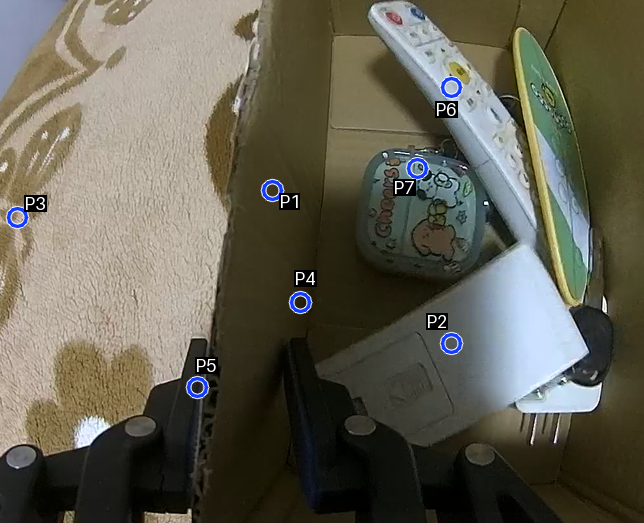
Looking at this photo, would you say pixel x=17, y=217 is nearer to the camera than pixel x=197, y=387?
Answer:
nope
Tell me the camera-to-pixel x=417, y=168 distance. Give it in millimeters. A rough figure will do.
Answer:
159 mm
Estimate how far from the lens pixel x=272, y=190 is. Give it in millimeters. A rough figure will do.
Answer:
102 mm
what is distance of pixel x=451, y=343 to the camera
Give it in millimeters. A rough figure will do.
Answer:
132 mm
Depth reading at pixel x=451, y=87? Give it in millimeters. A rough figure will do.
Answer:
139 mm
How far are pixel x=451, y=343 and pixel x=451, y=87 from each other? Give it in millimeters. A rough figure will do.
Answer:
96 mm
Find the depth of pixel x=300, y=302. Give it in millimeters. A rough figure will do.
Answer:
149 mm
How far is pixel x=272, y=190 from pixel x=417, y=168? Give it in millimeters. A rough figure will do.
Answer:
81 mm
